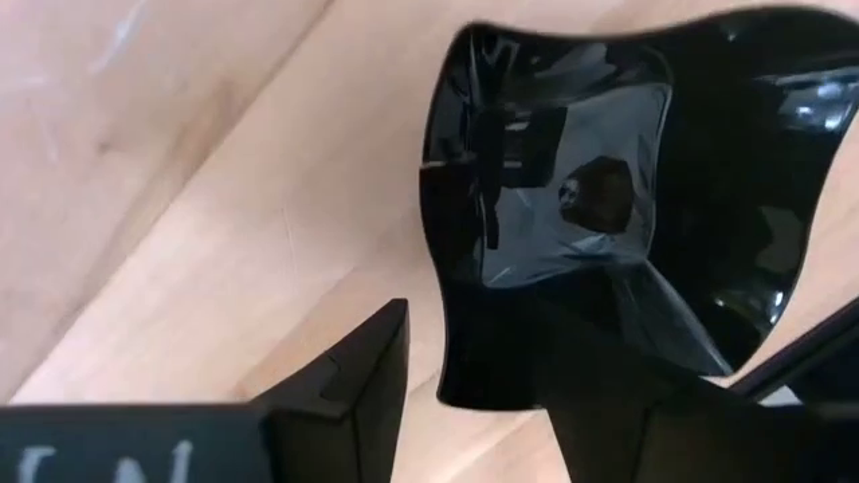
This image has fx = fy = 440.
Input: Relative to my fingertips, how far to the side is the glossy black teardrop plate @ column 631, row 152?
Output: 33 mm right.
